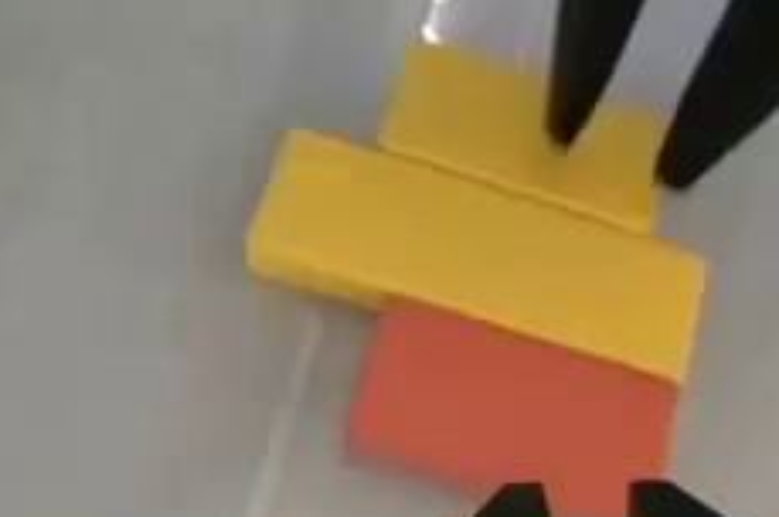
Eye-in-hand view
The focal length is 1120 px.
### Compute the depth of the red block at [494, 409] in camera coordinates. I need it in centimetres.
20.5

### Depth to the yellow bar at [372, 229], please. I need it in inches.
8.4

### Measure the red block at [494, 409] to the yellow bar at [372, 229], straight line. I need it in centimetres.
4.2

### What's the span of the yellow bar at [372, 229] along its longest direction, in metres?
0.086

